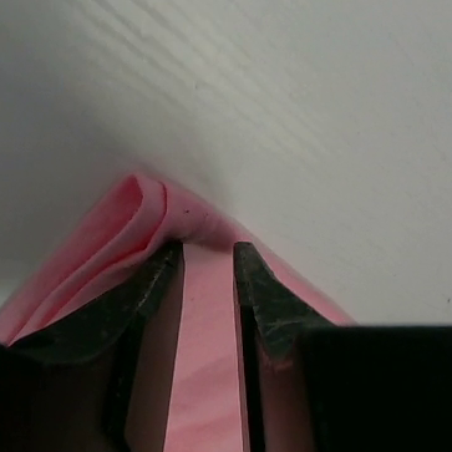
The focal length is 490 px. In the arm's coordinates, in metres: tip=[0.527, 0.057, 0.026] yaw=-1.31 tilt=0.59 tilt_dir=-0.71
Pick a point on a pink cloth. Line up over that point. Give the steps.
Pink cloth: pixel (146, 211)
Going straight down, the gripper lands at: (201, 245)
Offset right in the picture ≈ -0.017 m
Offset up in the picture ≈ 0.020 m
Picture right, in the arm's axes = (cos(yaw), sin(yaw)) = (cos(-1.31), sin(-1.31)) = (0.258, -0.966)
Picture up, in the arm's axes = (-sin(yaw), cos(yaw)) = (0.966, 0.258)
Move = offset right × picture right + offset up × picture up = -0.017 × (0.258, -0.966) + 0.020 × (0.966, 0.258) = (0.015, 0.022) m
New position = tip + move = (0.527, 0.057) + (0.015, 0.022) = (0.542, 0.079) m
Length of the move = √(0.015² + 0.022²) = 0.027 m
Lined up already (within 0.02 m)? 0.027 ≥ 0.02, so no
